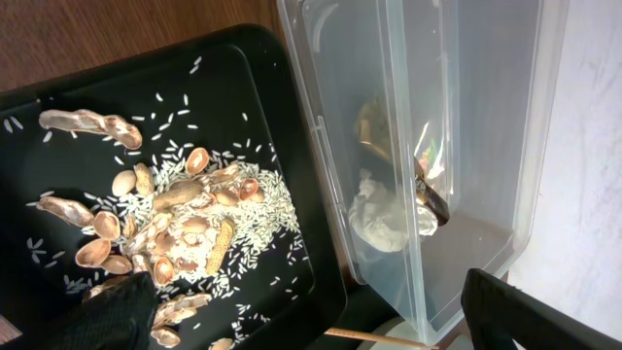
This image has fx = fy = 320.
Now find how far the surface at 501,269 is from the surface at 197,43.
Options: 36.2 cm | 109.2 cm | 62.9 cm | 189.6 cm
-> 36.2 cm
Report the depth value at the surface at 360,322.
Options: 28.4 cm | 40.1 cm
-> 40.1 cm
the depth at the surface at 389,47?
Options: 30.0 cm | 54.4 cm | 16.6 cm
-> 16.6 cm
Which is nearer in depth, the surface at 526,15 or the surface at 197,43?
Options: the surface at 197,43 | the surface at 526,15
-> the surface at 197,43
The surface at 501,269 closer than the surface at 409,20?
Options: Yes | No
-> No
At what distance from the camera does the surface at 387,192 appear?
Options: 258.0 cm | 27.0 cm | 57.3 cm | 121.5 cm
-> 27.0 cm
